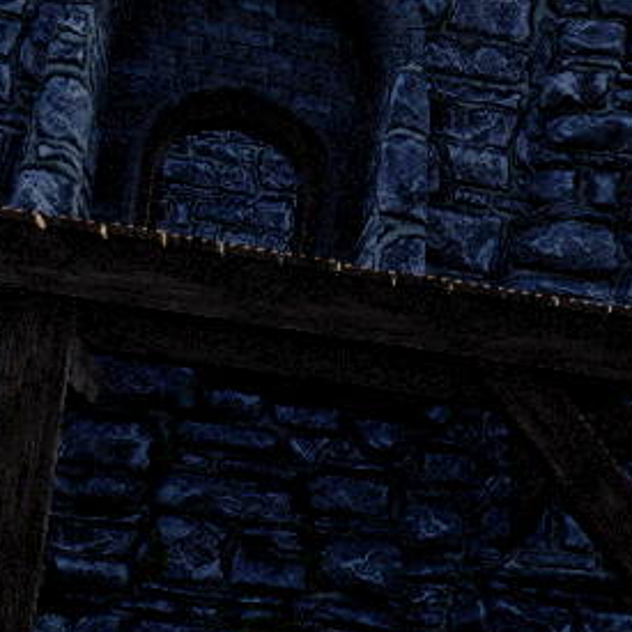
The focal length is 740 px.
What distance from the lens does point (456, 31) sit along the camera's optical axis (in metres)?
8.03

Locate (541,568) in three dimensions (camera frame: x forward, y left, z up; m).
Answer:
(6.07, -1.93, -2.17)

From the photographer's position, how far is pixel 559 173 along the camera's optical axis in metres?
7.67

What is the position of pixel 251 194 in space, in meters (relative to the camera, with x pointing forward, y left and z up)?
(15.86, 1.35, 2.31)

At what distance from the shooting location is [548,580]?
20.6ft

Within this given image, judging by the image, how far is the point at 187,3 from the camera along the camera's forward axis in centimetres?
855

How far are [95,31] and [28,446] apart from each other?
4893 millimetres

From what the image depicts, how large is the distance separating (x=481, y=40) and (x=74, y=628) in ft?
22.0

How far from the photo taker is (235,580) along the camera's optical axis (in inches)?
230

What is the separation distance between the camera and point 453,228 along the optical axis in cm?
753

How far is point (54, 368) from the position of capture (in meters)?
3.85

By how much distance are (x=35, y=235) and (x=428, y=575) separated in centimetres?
426

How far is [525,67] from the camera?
8054 mm

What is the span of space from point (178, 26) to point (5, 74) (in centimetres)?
204

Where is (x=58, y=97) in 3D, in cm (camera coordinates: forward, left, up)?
(699, 230, 185)

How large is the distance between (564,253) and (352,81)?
303cm

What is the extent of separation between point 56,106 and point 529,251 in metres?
4.55

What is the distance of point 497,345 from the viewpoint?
4212 millimetres
